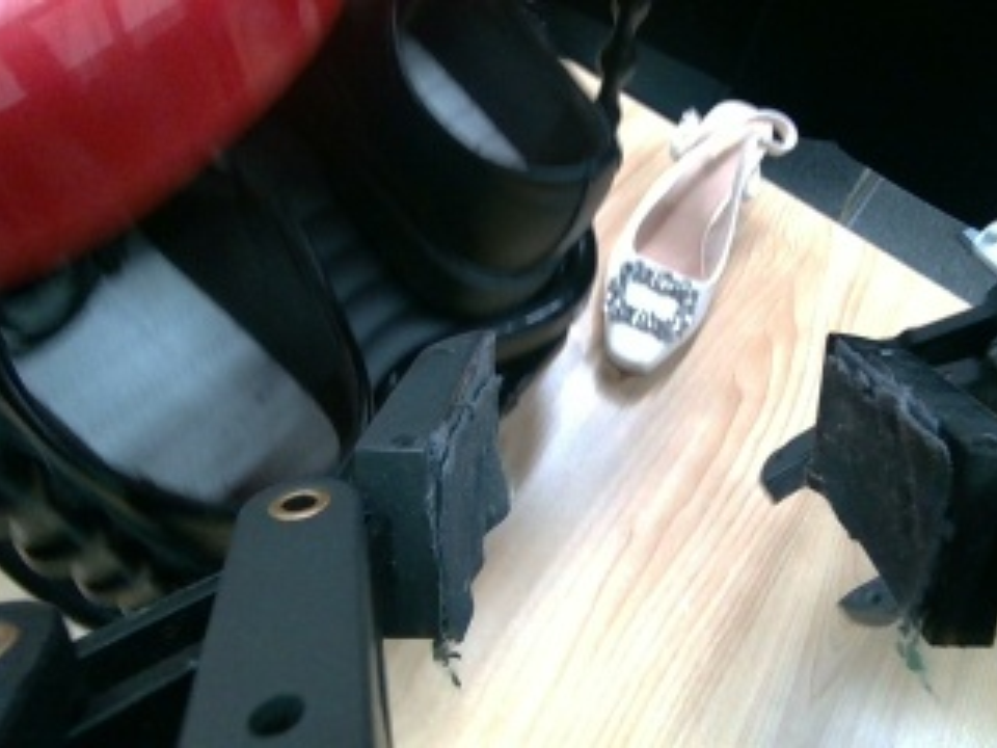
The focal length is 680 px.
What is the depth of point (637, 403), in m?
0.43
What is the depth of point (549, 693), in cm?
33.6
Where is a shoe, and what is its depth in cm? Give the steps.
Pixel: (671, 250)
Opposite edges: (639, 208), (727, 255)
Span in pixels = sqrt((727 - 639)**2 + (255 - 208)**2) = 100 px
True span ~ 7.0 cm
Distance from the camera = focal length * true span / span in pixels = 680 * 7.0 / 100 = 47.6 cm
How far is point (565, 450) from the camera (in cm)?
40.7
